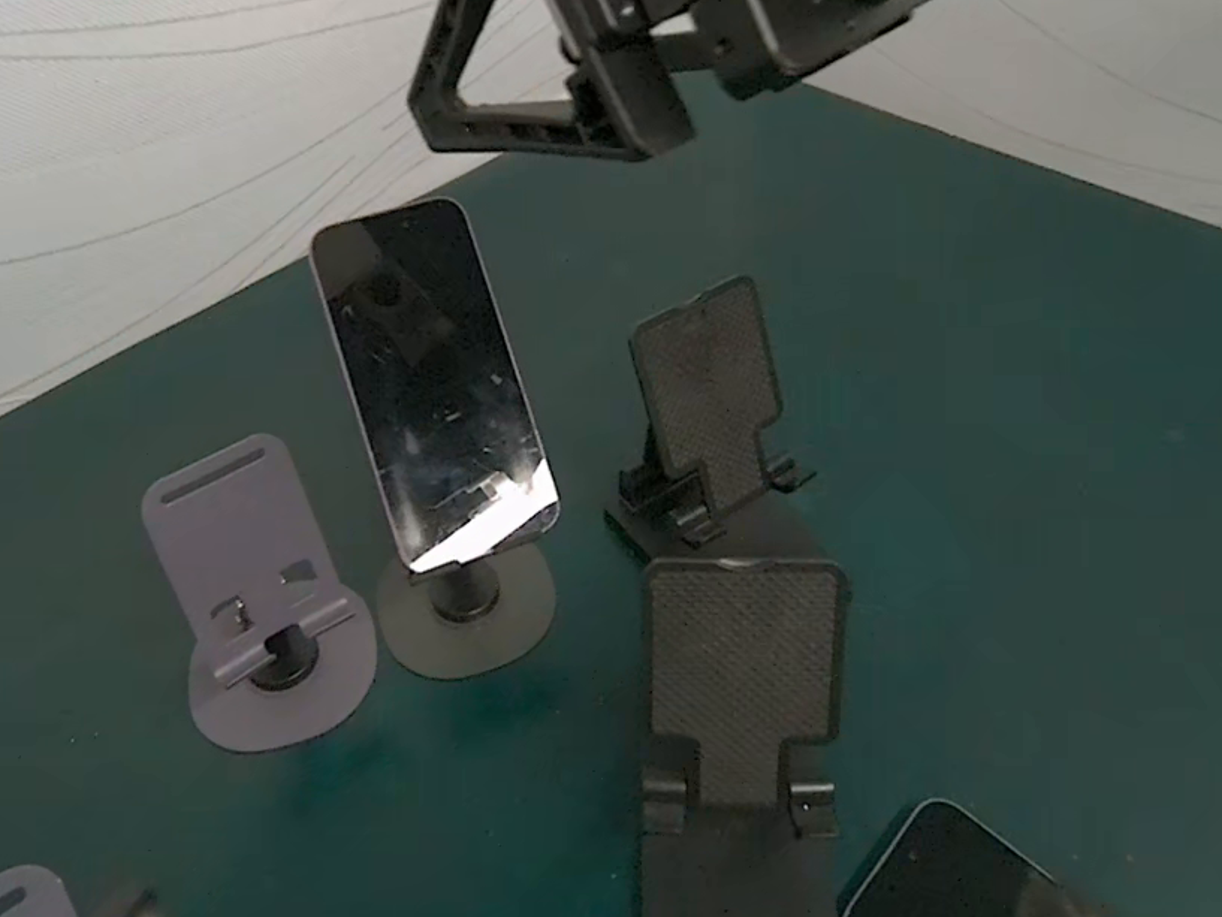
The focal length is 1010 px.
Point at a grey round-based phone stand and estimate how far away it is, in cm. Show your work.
Location: (465, 620)
Edges: (378, 623), (555, 605)
Size in pixels = √((555 − 378)² + (623 − 605)²) = 178 px
Real size ≈ 8.3 cm
Depth = focal length × real size / size in pixels = 1010 × 8.3 / 178 = 47.1 cm
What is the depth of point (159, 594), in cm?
48.8
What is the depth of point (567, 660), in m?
0.452
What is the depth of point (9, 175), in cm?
55.0
